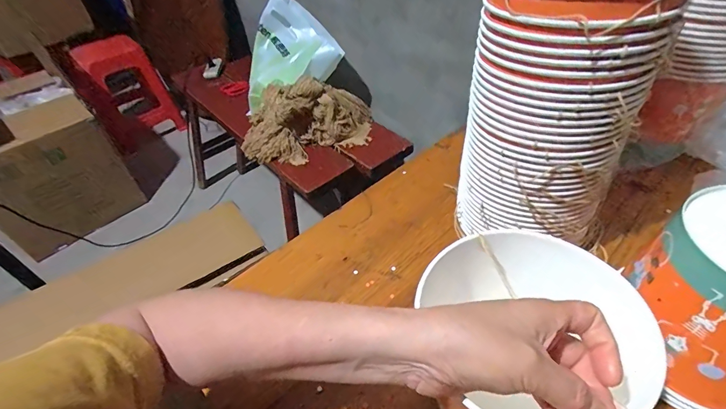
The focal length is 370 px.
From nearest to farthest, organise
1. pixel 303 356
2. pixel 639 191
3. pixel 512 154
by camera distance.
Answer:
pixel 303 356
pixel 512 154
pixel 639 191

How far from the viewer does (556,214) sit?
0.406m

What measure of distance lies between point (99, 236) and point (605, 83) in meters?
1.810

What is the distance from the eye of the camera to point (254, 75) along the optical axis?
1132 mm

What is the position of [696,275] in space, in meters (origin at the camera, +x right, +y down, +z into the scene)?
(0.258, 0.055, 0.287)

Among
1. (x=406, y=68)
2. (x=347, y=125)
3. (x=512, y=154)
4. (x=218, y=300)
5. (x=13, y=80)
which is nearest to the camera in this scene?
(x=218, y=300)

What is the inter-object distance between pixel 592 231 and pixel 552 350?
12.12 inches

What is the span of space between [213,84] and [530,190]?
1551 mm

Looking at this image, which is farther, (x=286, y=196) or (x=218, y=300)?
(x=286, y=196)

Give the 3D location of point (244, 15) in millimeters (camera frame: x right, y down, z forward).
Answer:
(-581, -926, 1817)

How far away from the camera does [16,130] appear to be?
62.55 inches

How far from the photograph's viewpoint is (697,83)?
1.613 ft

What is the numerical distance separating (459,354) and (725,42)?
1.782ft

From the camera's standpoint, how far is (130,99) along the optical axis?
2.143 metres

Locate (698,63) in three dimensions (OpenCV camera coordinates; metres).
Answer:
(0.428, -0.180, 0.473)

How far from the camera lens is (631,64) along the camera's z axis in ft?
0.971

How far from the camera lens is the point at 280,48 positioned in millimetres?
1165

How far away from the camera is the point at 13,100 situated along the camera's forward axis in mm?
1497

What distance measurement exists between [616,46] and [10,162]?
1.704 metres

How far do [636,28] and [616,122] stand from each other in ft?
0.280

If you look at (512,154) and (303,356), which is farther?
(512,154)

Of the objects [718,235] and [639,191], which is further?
[639,191]

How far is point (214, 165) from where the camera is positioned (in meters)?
1.694
